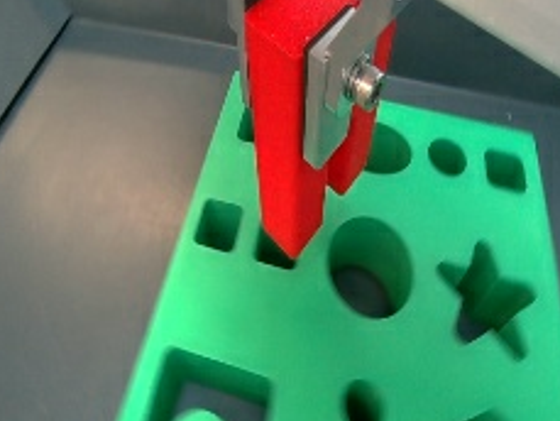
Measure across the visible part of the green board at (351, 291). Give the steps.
Physical span ≈ 23.5 cm
Opposite edges: (162, 291), (558, 291)
Span in the image = 558 − 162 = 396 px
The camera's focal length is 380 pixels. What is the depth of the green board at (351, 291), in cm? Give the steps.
Depth = focal length × physical span ÷ span in the image = 380 × 23.5 ÷ 396 = 22.6 cm
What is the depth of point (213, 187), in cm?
25.9
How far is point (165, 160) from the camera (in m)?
0.333
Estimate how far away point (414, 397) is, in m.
0.198
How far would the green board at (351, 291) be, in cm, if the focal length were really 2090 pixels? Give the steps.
Depth = focal length × physical span ÷ span in the image = 2090 × 23.5 ÷ 396 = 124.0 cm
